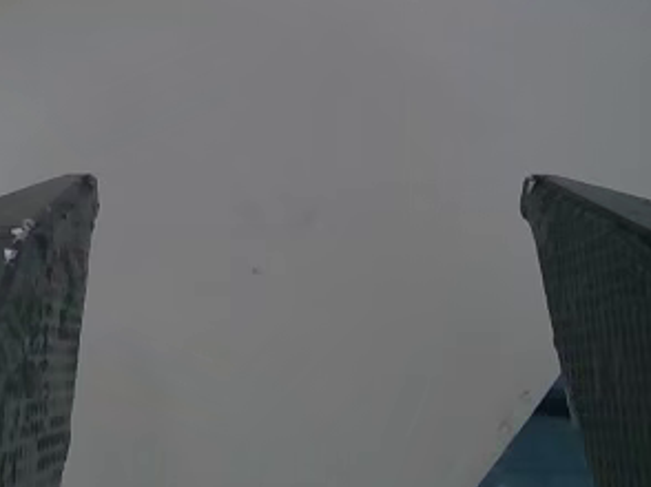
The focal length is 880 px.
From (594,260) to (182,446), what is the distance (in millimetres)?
73

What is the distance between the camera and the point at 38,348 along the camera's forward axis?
0.077 meters

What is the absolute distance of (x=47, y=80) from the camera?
0.492 ft

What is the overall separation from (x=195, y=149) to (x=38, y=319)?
0.272 feet

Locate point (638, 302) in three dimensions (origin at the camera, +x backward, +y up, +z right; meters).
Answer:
(-0.081, -0.005, 0.027)

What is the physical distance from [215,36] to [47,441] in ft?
0.344

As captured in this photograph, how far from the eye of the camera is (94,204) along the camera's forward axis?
0.115 metres

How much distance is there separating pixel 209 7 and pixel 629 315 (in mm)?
112

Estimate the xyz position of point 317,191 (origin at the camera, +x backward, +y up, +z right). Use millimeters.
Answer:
(-163, 10, -2)

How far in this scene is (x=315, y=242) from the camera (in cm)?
15.9

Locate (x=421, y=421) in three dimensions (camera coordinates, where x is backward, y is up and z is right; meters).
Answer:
(-0.155, -0.030, 0.016)

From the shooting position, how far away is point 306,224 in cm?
16.0

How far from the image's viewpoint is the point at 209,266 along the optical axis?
0.150 meters

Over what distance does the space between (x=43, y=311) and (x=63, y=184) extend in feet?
0.084

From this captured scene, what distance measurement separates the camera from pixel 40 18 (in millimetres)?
153

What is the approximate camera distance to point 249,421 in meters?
0.143

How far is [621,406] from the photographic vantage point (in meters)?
0.086
